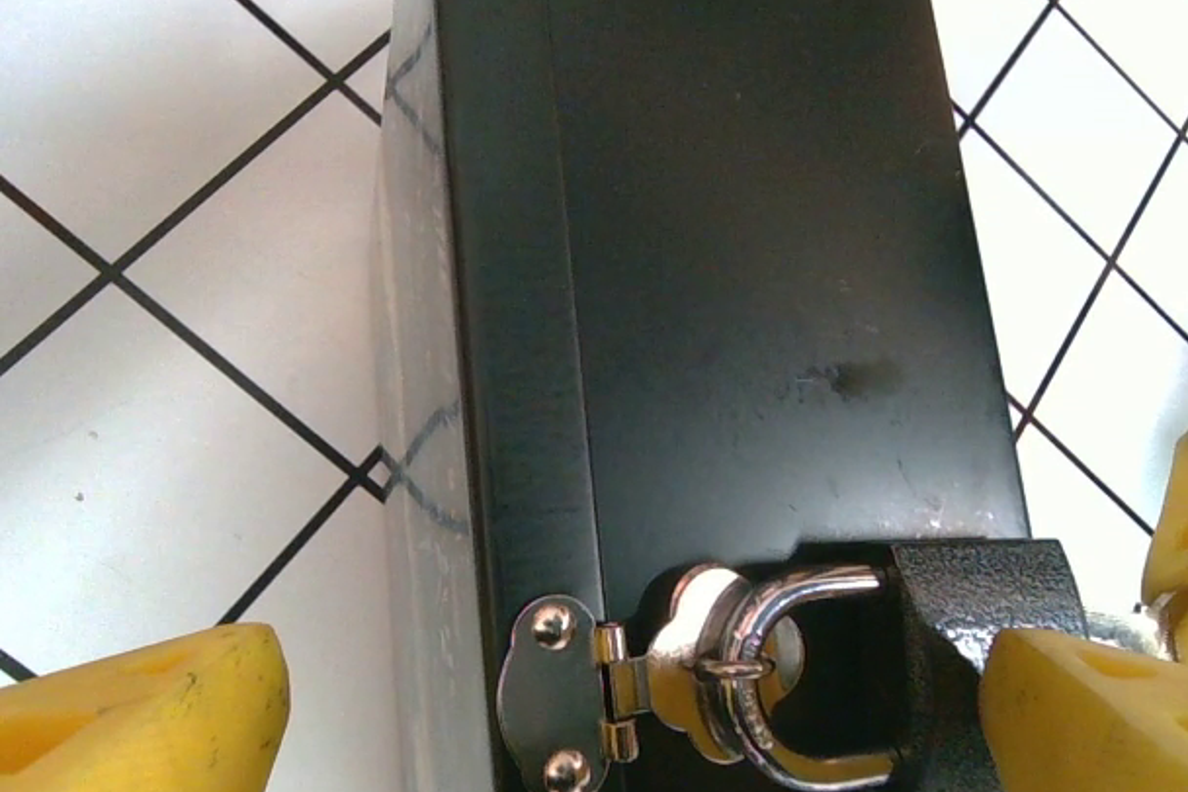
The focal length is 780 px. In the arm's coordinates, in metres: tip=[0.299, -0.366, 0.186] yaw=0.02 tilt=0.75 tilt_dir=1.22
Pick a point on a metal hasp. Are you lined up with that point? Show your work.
Metal hasp: at (727, 658)
Going straight down, the gripper lands at: (633, 665)
Gap right in the picture ≈ 0.010 m
Gap up in the picture ≈ 0.002 m
Picture right, in the arm's axes = (cos(yaw), sin(yaw)) = (cos(0.02), sin(0.02)) = (1.000, 0.020)
Picture up, in the arm's axes = (-sin(yaw), cos(yaw)) = (-0.020, 1.000)
Move = gap right × picture right + gap up × picture up = 0.010 × (1.000, 0.020) + 0.002 × (-0.020, 1.000) = (0.010, 0.002) m
Goal = tip + move = (0.299, -0.366) + (0.010, 0.002) = (0.309, -0.364) m
Length of the move = √(0.010² + 0.002²) = 0.010 m
Lined up (within 0.02 m)? 0.010 < 0.02, so yes
